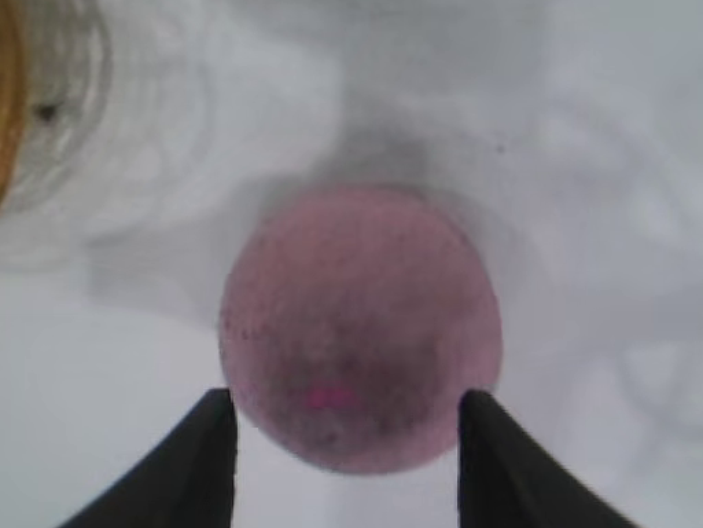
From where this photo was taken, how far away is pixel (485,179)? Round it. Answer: 21 centimeters
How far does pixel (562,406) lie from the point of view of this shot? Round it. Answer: 22 centimeters
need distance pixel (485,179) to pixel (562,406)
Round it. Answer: 7 centimeters
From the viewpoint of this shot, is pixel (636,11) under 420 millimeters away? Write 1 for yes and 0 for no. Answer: 1
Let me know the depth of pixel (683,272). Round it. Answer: 20 centimeters
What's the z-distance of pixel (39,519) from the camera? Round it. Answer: 26 centimeters
